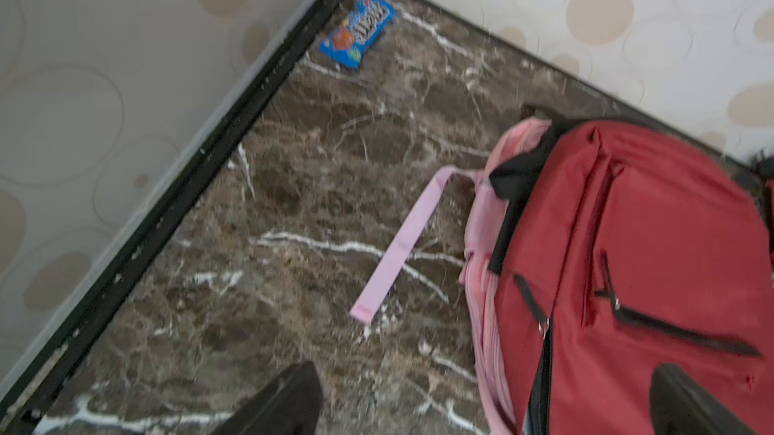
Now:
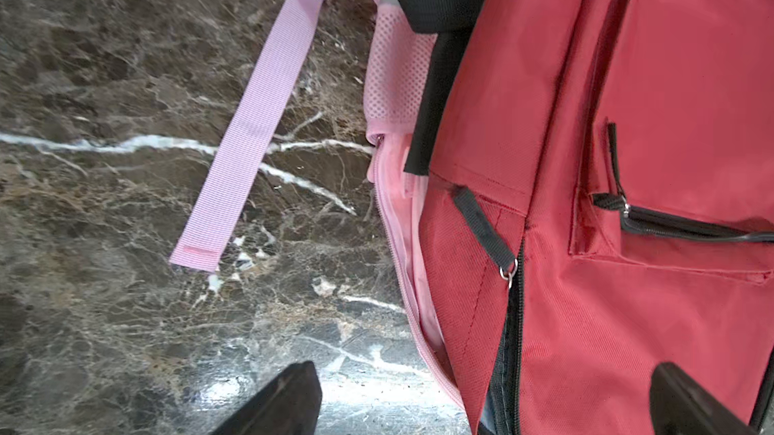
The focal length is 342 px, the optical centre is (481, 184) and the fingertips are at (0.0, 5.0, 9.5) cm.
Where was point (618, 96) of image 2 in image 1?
[609, 238]
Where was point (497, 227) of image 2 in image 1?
[537, 300]
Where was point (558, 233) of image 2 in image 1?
[574, 312]
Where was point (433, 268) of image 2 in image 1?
[502, 319]
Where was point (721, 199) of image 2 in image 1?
[695, 314]
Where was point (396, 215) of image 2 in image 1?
[475, 302]
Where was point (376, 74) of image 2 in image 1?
[474, 219]
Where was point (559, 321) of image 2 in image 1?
[577, 375]
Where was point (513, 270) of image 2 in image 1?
[546, 327]
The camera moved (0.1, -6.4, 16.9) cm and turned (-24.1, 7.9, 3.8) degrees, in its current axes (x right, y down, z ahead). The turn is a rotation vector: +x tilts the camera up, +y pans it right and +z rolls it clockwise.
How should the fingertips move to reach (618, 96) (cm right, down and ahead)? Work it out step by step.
In image 1: (609, 238)
Lens distortion: small
Corrected for the turn = (609, 238) rotated by (24.1, -7.9, -3.8) degrees = (558, 85)
Disparity in x = 558 - 618 = -60 px
Pixels from centre = 558 - 481 = 77 px
Depth = (focal length · move right - pixels from centre · move ahead) / disparity = (342 · 0.1 - 77 · 16.9) / (-60) = (34.2 - 1301.3) / (-60) = -1267.1 / (-60) = 21.1 cm
Right of the camera ≈ 8.5 cm
Down from the camera ≈ -5.1 cm
From the fingertips = (right, down, depth) - fingertips = (8.5, -5.1, 21.1) - (0.0, 5.0, 9.5) = (8.5, -10.1, 11.6) cm
Would closing now pinch that exact spot? no
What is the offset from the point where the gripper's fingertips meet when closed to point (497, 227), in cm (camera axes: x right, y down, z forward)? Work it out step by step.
In image 1: (537, 300)
Lens distortion: small, but non-square pixels can throw off triangulation
Depth by eye ≈ 18.3 cm
Right of the camera = (x - centre x) · depth / focal length = (497 - 481) · 18.3 / 342 = 0.9 cm
Down from the camera = (y - centre y) · depth / focal length = (227 - 184) · 18.3 / 342 = 2.3 cm
From the fingertips = (right, down, depth) - fingertips = (0.9, 2.3, 18.3) - (0.0, 5.0, 9.5) = (0.9, -2.7, 8.8) cm
Would closing now pinch that exact spot? no
